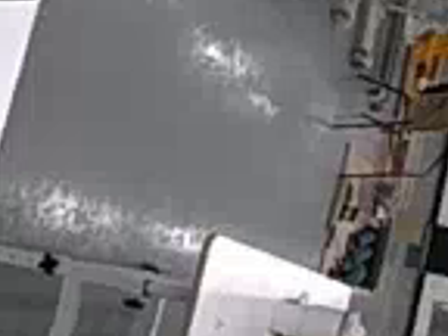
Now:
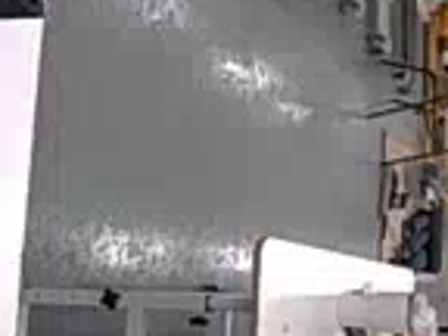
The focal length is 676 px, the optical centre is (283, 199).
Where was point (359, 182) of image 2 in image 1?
[314, 188]
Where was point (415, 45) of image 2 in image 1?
[395, 65]
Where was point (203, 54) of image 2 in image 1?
[189, 35]
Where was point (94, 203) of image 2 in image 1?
[50, 163]
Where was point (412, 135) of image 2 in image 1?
[375, 152]
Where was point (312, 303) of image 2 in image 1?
[248, 306]
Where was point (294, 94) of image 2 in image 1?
[268, 90]
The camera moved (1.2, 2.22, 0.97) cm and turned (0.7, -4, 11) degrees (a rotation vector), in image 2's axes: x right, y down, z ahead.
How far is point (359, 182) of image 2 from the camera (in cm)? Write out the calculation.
In image 1: (314, 188)
Lens distortion: small
With the camera's turn undone = (314, 188) rotated by (-0.7, 4, -11) degrees = (359, 186)
Disparity in y = 186 - 182 = 4 px, too small to triangulate
Depth: about 415.0 cm
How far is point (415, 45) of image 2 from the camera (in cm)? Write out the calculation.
In image 1: (395, 65)
Lens distortion: small
With the camera's turn undone = (395, 65) rotated by (-0.7, 4, -11) degrees = (416, 48)
Disparity in y = 48 - 45 = 3 px, too small to triangulate
Depth: about 537.7 cm
